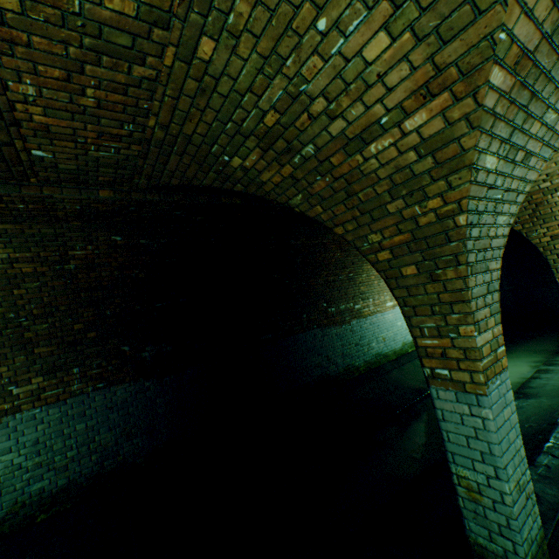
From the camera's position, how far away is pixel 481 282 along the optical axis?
2.22 meters

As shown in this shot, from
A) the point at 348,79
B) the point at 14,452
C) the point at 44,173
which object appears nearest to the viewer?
the point at 348,79

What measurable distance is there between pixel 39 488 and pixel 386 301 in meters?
9.36

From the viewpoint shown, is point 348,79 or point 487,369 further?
point 487,369

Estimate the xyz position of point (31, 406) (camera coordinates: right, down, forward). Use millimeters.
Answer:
(-3879, 1991, 4379)

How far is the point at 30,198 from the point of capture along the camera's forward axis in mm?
2768

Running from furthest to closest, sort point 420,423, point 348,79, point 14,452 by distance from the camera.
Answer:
1. point 420,423
2. point 14,452
3. point 348,79

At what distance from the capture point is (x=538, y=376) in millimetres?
7250

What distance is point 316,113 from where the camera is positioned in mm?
1915

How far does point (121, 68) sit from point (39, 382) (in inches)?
194

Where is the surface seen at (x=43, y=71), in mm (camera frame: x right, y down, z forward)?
(-1380, -1217, 1633)

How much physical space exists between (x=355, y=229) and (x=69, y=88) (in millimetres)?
2296

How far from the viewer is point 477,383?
2170 mm

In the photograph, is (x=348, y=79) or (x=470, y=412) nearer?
(x=348, y=79)

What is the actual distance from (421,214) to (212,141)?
70.5 inches

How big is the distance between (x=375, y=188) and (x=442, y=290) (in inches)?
38.4

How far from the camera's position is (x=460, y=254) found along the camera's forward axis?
2.04m

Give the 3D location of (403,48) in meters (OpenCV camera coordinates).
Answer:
(0.65, -1.20, 1.45)

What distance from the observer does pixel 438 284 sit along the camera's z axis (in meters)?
2.24

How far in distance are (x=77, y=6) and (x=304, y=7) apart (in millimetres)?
1104

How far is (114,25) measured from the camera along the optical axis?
4.81 ft

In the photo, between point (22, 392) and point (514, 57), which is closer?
point (514, 57)

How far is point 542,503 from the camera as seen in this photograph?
3174 mm
